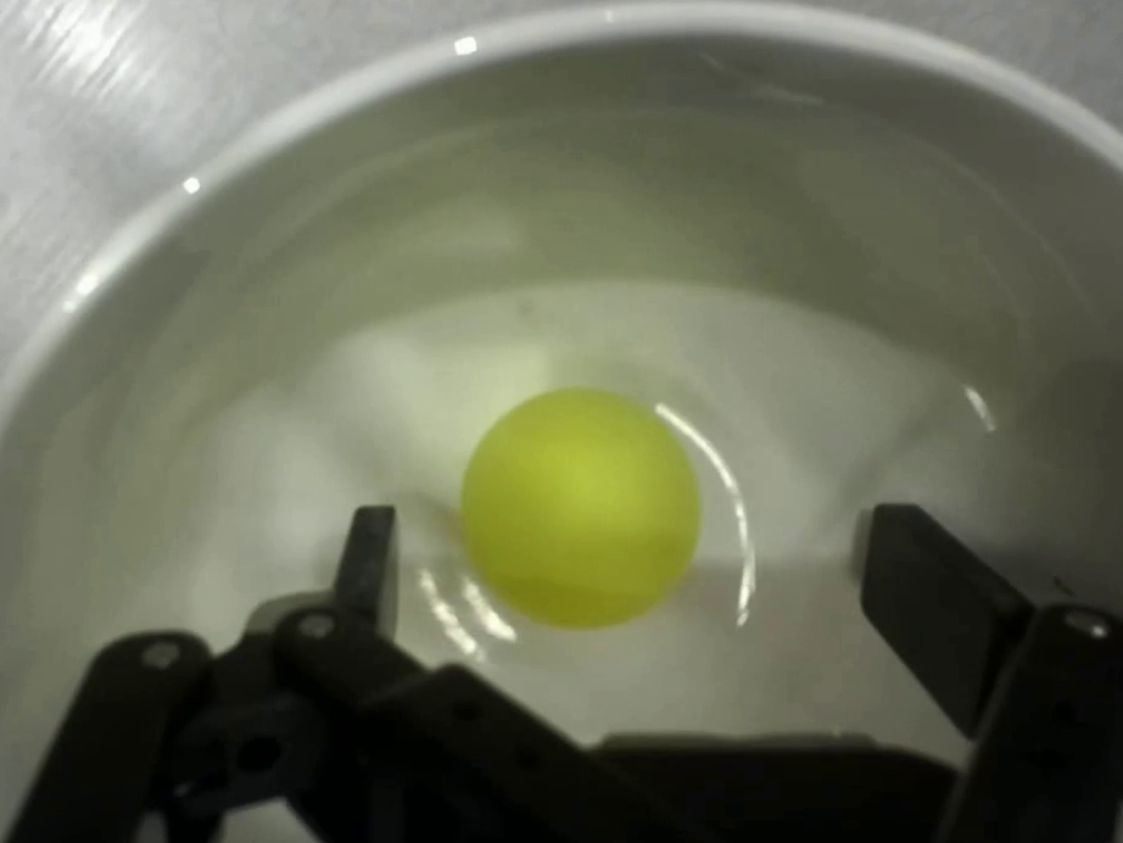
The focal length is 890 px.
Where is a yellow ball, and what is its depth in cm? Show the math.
Pixel: (579, 479)
Opposite edges: (580, 389), (580, 627)
Span in pixels = 627 - 389 = 238 px
True span ~ 4.1 cm
Depth = focal length * true span / span in pixels = 890 * 4.1 / 238 = 15.3 cm
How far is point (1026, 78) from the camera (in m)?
0.17
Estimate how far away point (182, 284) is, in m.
0.10
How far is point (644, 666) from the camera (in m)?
0.18
